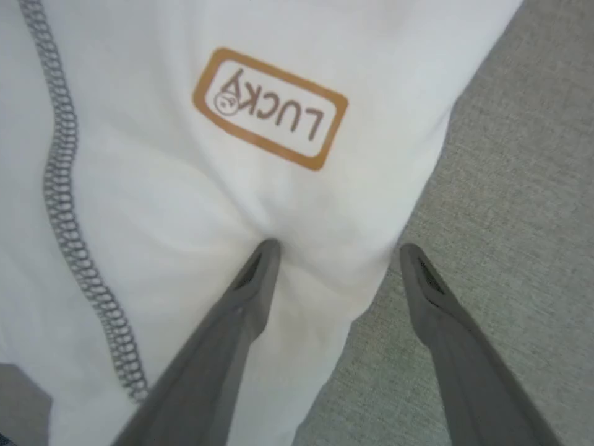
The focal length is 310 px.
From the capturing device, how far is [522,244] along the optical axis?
99mm

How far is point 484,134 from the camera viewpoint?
0.104 metres

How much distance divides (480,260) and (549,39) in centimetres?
8.8

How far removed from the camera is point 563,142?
0.327 feet

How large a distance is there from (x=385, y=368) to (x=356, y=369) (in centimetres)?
1.0

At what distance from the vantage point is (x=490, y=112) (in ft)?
0.341

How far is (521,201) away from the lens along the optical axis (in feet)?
0.329

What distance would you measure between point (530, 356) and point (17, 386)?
205mm

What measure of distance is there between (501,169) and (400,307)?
6.2 centimetres

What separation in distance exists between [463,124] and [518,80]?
27 millimetres

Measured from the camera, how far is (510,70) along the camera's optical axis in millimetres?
104

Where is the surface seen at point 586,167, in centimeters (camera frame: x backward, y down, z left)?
(-9.8, -2.0, -10.5)

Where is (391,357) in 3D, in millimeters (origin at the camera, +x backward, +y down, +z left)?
(-108, 49, -34)

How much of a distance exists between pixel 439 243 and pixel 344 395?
0.217 ft

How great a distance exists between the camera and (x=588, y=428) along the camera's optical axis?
95 mm

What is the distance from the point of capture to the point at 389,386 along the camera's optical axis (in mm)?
108

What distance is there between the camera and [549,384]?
0.319 ft

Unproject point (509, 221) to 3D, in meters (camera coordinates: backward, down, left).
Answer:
(-0.101, -0.001, -0.075)
